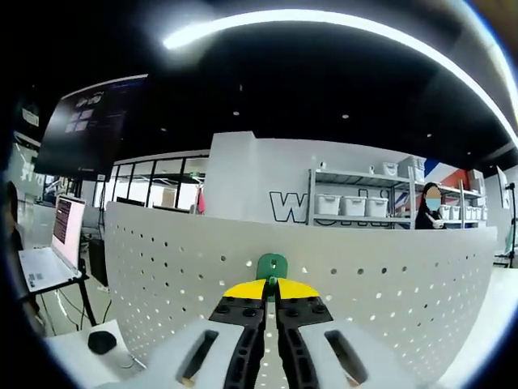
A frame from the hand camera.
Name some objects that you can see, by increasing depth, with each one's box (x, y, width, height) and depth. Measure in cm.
- white storage bin: [365, 198, 23, 20]; 187.0 cm
- white storage bin: [341, 196, 26, 20]; 192.3 cm
- white storage bin: [316, 194, 25, 22]; 195.3 cm
- white storage bin: [375, 162, 23, 15]; 201.4 cm
- gray metal shelf: [315, 169, 95, 21]; 220.8 cm

